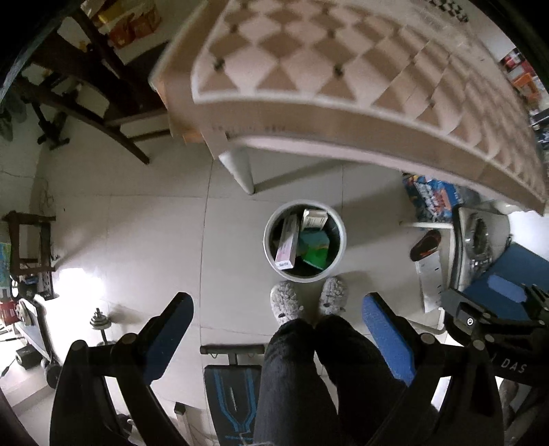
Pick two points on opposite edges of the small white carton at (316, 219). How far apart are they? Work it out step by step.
Real span ≈ 7.3 cm
Opposite edges: (302, 219), (326, 220)
Apparent span = √((326 − 302)² + (220 − 219)²) = 24 px
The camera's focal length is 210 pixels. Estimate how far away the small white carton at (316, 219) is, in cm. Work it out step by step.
Depth = focal length × real span ÷ apparent span = 210 × 7.3 ÷ 24 = 63.9 cm
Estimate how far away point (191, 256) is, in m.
0.844
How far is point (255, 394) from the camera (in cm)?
71.4
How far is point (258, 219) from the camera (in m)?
0.860
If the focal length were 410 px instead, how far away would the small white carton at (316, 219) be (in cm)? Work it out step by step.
Depth = focal length × real span ÷ apparent span = 410 × 7.3 ÷ 24 = 124.7 cm
